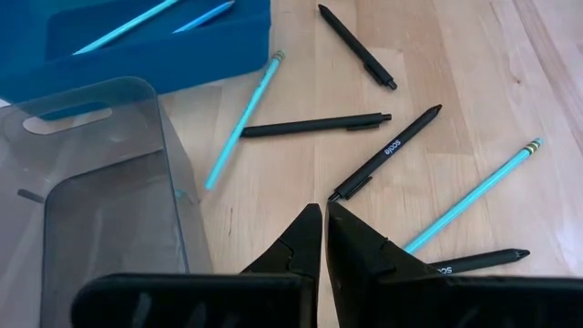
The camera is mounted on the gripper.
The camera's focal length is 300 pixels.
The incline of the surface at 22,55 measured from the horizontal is 88 deg.
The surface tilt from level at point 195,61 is 87 deg.
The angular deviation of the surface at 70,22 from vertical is 90 deg.
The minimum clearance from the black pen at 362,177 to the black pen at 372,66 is 38 millimeters.
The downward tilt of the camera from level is 63 deg.
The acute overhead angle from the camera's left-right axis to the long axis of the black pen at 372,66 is 62 deg.
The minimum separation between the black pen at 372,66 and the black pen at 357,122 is 34 millimeters.
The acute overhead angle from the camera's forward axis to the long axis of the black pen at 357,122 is 88 deg.
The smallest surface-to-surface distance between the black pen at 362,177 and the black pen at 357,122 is 18 millimeters.
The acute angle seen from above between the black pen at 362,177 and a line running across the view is 41 deg.
